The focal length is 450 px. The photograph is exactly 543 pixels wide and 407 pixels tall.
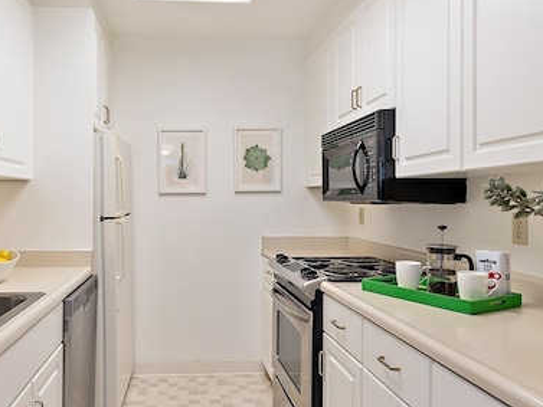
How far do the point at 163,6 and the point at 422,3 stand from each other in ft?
5.04

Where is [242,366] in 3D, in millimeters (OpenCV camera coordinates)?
(-225, 1197, 3312)

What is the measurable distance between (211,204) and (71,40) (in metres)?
1.45

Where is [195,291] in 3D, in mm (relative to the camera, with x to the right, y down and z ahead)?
(-568, 643, 3248)

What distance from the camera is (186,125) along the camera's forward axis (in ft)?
10.6

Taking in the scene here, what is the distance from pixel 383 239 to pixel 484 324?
59.2 inches

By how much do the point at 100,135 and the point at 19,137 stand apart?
425 mm

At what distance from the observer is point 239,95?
3330 mm

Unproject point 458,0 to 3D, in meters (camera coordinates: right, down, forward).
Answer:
(0.62, -0.69, 1.67)

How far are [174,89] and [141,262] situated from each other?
1.28m

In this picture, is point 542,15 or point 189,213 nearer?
point 542,15

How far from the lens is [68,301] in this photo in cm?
181

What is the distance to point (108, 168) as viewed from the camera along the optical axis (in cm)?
237

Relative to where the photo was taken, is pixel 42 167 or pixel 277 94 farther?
pixel 277 94

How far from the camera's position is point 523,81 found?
1.40 meters

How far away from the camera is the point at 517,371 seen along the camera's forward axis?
3.29 feet

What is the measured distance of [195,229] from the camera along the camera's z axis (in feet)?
10.7

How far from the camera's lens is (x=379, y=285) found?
5.95 feet

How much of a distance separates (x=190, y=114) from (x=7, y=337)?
2347 mm

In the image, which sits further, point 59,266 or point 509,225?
point 59,266

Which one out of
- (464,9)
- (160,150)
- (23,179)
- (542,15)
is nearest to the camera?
(542,15)

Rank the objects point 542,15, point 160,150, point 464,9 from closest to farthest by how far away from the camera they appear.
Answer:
point 542,15 < point 464,9 < point 160,150

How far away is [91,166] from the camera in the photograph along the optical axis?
2.35m
